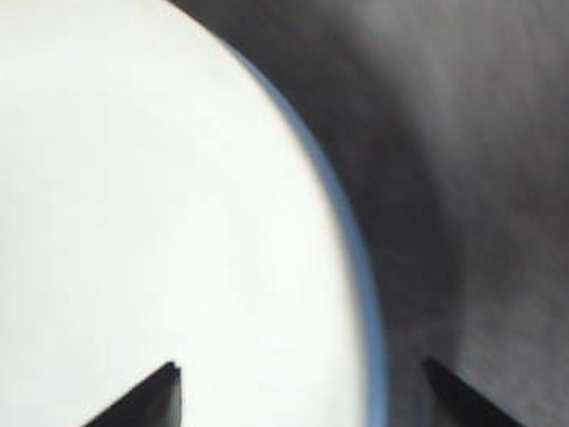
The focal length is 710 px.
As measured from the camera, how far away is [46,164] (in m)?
0.220

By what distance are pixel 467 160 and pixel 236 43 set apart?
0.078 m

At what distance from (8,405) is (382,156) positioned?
13.9 centimetres

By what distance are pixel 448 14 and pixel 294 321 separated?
3.35 inches

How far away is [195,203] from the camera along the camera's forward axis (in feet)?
0.631

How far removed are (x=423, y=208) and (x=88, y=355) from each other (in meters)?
0.106

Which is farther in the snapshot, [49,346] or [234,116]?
[49,346]

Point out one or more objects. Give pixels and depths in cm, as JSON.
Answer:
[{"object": "white plate", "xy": [49, 281], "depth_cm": 21.6}]

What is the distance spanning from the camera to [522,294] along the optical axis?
16.2 cm

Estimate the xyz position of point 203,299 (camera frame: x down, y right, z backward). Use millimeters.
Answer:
(23, -22, -190)

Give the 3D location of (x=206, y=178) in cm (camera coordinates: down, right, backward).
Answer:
(-0.9, -2.1, -19.0)

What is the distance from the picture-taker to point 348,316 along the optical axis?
15.4 cm

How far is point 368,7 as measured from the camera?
0.613 feet

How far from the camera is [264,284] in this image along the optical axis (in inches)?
7.00

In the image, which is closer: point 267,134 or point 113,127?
point 267,134

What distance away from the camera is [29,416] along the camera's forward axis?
21.7 centimetres

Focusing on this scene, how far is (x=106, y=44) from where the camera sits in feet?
0.646

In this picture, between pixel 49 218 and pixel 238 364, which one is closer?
pixel 238 364
